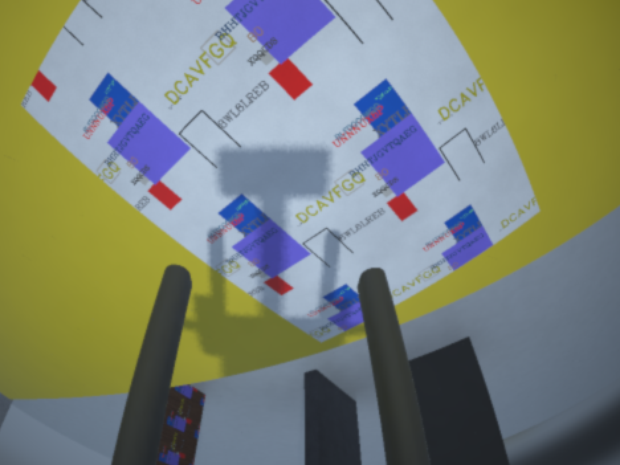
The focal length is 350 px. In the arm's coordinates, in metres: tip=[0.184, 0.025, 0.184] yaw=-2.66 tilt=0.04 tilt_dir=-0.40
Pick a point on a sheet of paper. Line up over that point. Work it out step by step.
Sheet of paper: pixel (282, 93)
Where the gripper would land: (281, 163)
Offset right in the picture ≈ 0.001 m
Offset up in the picture ≈ 0.040 m
Picture right, in the arm's axes = (cos(yaw), sin(yaw)) = (cos(-2.66), sin(-2.66)) = (-0.886, -0.463)
Picture up, in the arm's axes = (-sin(yaw), cos(yaw)) = (0.463, -0.886)
Move = offset right × picture right + offset up × picture up = 0.001 × (-0.886, -0.463) + 0.040 × (0.463, -0.886) = (0.018, -0.036) m
Goal = tip + move = (0.184, 0.025) + (0.018, -0.036) = (0.202, -0.011) m
Length of the move = √(0.018² + (-0.036)²) = 0.040 m
Already lined up (within 0.02 m)? 0.040 ≥ 0.02, so no
